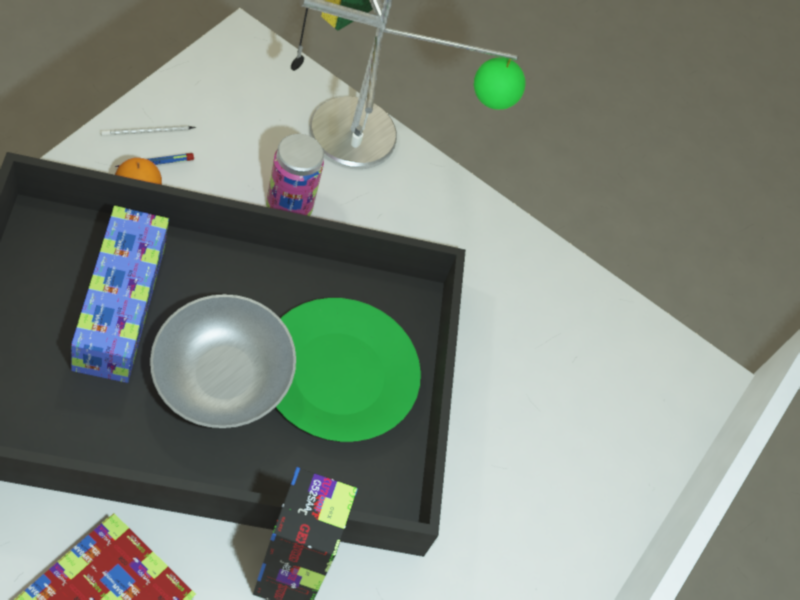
is the camera less than 90 cm away from the bowl at <223, 361>
Answer: No
Find the distance between the box at <305, 537> and the spot at <126, 192>. Use centimeters.
Answer: 57
Which is farther out, the plate at <348, 370> or the box at <305, 537>?
Answer: plate
What depth does the camera see the spot at <350, 402> at? Use centimeters.
Answer: 142
How much more remote from the camera is the spot at <49, 145> than the spot at <58, 445>? Use centimeters.
Answer: 106
is the camera less than 300 cm away from the spot at <126, 192>
Answer: Yes
Give me the range from the camera to the spot at <565, 49>. Use centimeters.
Answer: 285
Depth of the spot at <94, 105> from the viewer? Use centimeters.
Answer: 246
